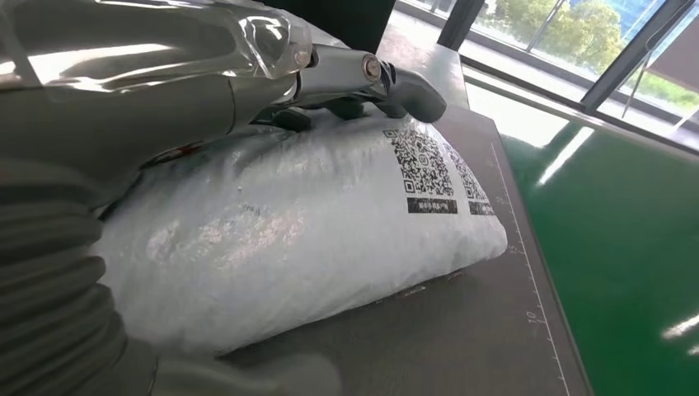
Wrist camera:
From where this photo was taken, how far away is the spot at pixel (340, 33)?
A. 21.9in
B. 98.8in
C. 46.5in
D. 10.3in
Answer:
D
